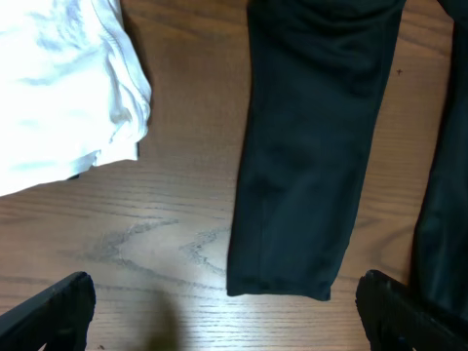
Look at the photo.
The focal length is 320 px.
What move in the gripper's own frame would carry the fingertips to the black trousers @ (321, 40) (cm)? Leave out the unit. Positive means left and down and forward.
(-9.4, -5.5, 27.1)
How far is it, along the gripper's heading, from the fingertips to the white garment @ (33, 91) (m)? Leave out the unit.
0.166
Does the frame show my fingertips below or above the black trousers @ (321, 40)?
below
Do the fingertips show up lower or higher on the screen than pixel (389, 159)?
lower
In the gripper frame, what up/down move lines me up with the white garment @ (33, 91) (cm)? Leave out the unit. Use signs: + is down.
-2.6
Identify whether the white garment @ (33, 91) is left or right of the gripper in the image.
left
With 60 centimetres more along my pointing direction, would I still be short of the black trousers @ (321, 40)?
no
